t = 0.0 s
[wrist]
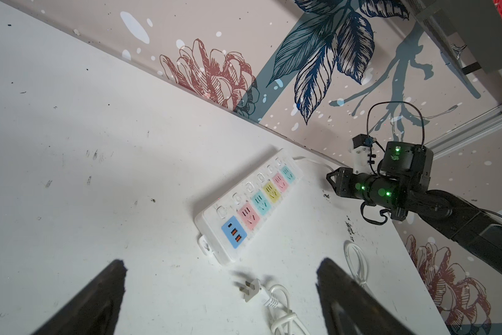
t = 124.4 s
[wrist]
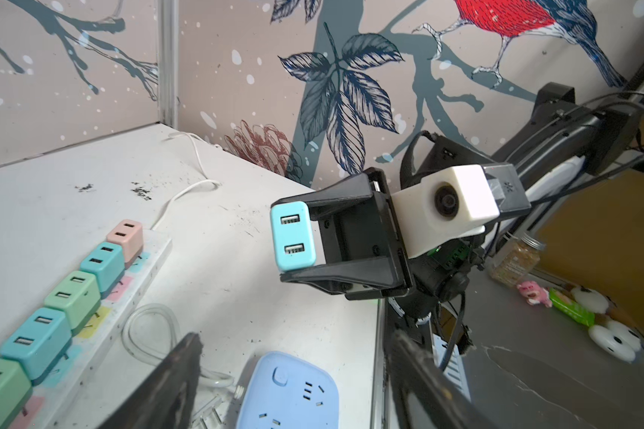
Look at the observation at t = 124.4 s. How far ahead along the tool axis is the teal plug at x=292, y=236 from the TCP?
7.2 centimeters

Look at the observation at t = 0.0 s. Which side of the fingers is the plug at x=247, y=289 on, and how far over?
4.0 centimeters right

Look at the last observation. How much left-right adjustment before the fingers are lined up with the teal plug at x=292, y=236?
0.1 centimeters right

